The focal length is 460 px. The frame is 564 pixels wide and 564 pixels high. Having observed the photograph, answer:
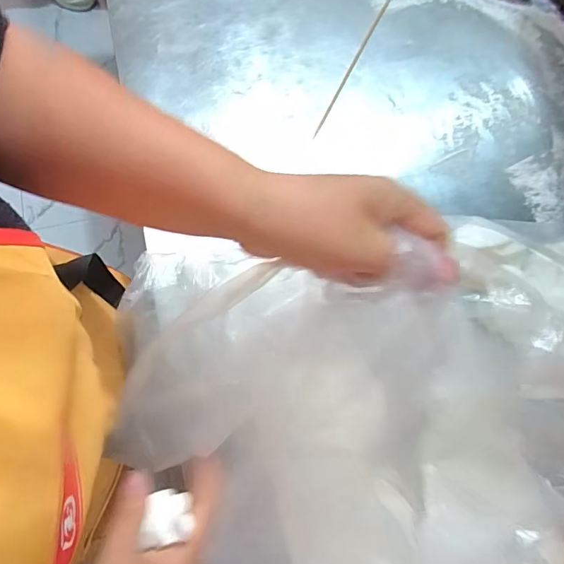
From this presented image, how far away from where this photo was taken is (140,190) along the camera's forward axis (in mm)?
241

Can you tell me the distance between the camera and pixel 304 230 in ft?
0.761

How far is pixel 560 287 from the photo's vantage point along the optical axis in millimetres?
488

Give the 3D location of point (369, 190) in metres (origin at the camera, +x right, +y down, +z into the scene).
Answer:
(0.043, -0.048, 0.247)

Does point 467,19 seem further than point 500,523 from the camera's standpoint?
Yes

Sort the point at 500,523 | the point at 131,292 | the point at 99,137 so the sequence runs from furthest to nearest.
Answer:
the point at 131,292, the point at 500,523, the point at 99,137

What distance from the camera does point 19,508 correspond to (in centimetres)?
15.6

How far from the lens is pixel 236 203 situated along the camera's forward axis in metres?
0.237

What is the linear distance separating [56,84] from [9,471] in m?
0.188

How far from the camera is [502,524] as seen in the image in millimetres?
381

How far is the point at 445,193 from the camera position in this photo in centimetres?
56.6

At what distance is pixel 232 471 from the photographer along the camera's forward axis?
1.117 ft

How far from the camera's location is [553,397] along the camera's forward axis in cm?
50.9

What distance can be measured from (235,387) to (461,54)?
519 mm

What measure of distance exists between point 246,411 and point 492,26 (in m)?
0.592

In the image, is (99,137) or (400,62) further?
(400,62)

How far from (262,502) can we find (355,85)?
48.1 cm

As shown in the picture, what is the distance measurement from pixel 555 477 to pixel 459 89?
1.415ft

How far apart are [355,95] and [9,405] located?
0.535 metres

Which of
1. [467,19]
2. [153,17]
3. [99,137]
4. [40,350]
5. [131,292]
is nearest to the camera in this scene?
[40,350]

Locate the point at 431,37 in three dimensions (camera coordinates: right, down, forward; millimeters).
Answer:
(184, -316, 612)

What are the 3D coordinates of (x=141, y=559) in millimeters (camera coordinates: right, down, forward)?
(-90, 171, 288)

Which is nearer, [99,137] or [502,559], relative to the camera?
[99,137]
